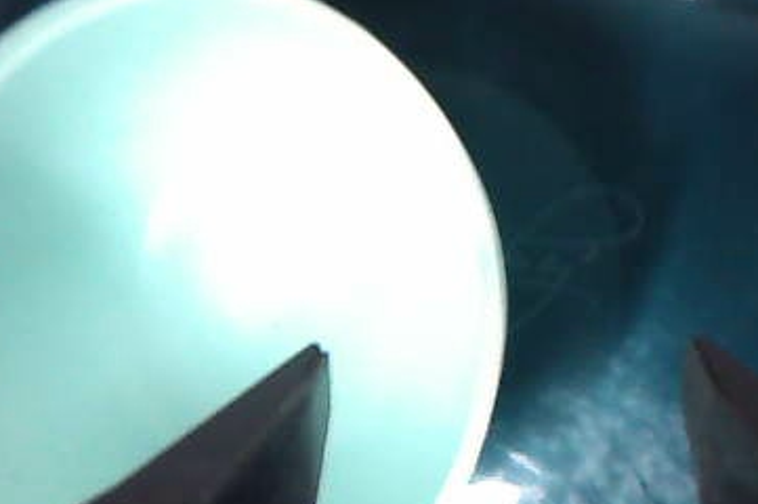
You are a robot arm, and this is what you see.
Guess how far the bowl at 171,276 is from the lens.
218 millimeters
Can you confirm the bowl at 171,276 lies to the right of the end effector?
no
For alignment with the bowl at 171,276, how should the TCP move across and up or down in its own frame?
left by 77 millimeters / down by 34 millimeters
